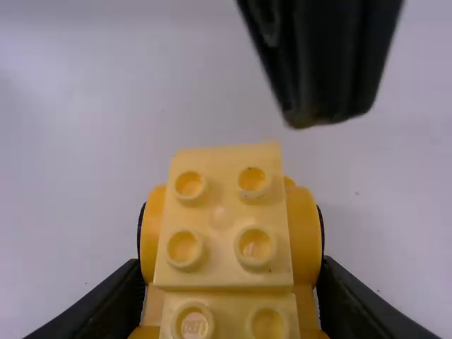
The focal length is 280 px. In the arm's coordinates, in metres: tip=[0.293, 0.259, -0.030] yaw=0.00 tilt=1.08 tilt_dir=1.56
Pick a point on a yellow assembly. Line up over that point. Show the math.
Yellow assembly: pixel (220, 219)
Spot straight below the gripper: (228, 274)
Error right in the picture: about -0.002 m
Error up in the picture: about 0.005 m
Picture right, in the arm's axes = (cos(yaw), sin(yaw)) = (cos(0.00), sin(0.00)) = (1.000, 0.000)
Picture up, in the arm's axes = (-sin(yaw), cos(yaw)) = (0.000, 1.000)
Move = error right * picture right + error up * picture up = -0.002 * (1.000, 0.000) + 0.005 * (0.000, 1.000) = (-0.002, 0.005) m
New position = tip + move = (0.293, 0.259) + (-0.002, 0.005) = (0.291, 0.264) m
Distance to move = sqrt((-0.002)^2 + 0.005^2) = 0.005 m
Lined up before the move (within 0.02 m)? 0.005 < 0.02, so yes
